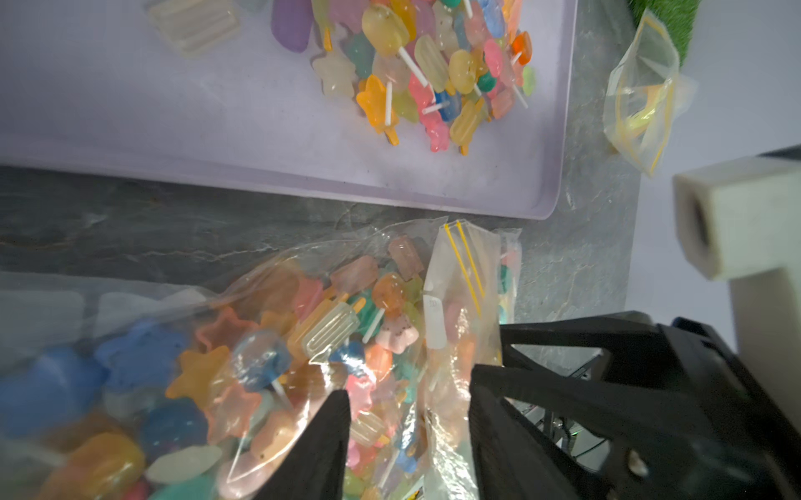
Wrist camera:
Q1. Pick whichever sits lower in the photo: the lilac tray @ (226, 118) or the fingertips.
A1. The fingertips.

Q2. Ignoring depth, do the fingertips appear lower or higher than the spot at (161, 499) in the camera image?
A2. Higher.

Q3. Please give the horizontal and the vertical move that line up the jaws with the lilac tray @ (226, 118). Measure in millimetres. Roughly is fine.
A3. Left: 69mm / up: 80mm.

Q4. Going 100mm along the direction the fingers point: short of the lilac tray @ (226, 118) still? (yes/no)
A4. No.

